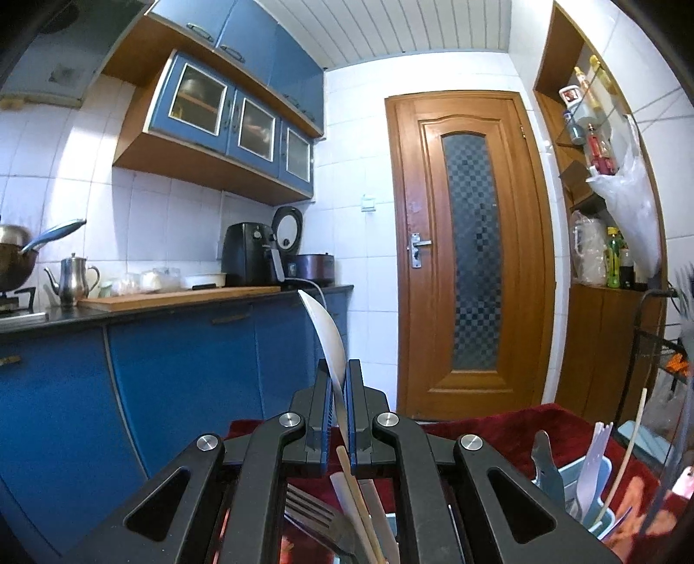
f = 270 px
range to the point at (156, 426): 44.7cm
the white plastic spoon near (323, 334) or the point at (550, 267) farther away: the point at (550, 267)
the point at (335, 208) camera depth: 150.2cm
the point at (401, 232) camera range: 134.8cm
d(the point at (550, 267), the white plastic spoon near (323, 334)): 144.7cm
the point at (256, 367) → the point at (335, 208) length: 104.7cm
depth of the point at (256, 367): 79.6cm
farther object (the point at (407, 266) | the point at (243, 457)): the point at (407, 266)
